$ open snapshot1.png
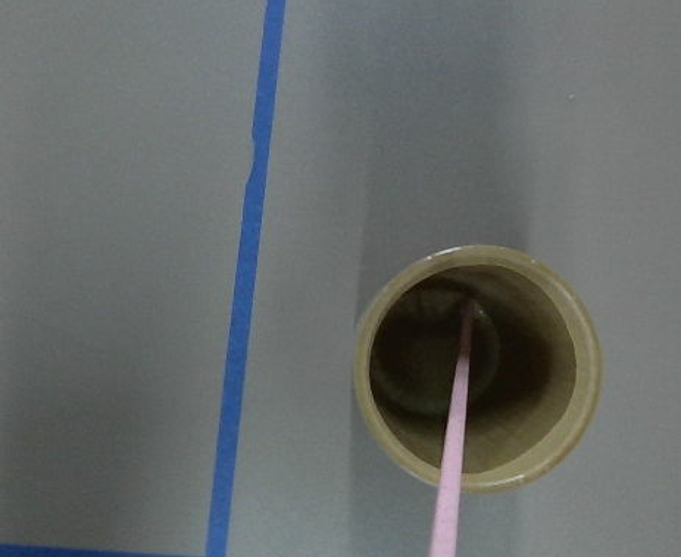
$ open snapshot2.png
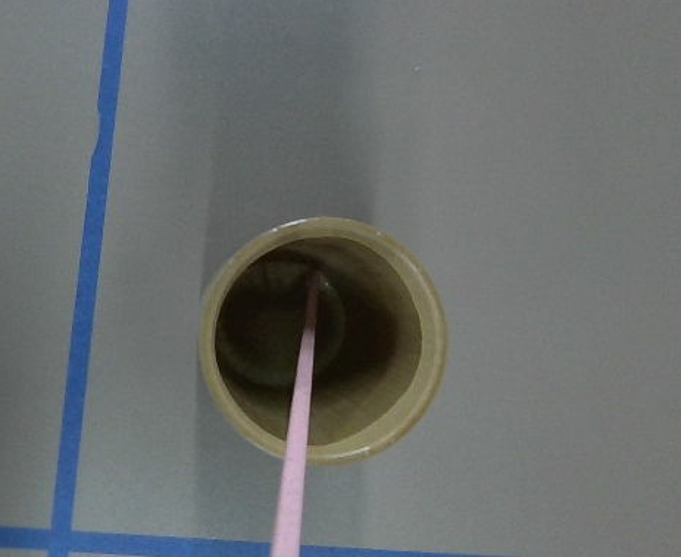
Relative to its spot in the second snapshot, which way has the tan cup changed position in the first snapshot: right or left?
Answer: right
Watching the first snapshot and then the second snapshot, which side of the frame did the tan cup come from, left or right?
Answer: right
